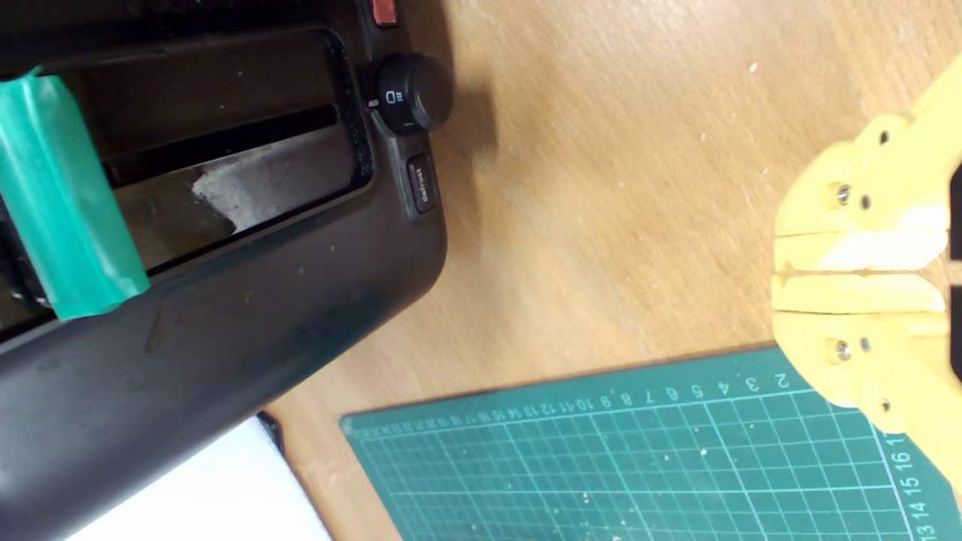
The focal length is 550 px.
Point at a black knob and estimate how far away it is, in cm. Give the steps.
Pixel: (415, 92)
Edges: (377, 97), (452, 90)
Span in pixels = √((452 − 377)² + (97 − 90)²) = 75 px
True span ≈ 3.7 cm
Depth = focal length × true span / span in pixels = 550 × 3.7 / 75 = 27.1 cm
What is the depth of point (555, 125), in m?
0.291
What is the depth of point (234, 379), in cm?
20.9
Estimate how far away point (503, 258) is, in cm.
34.8
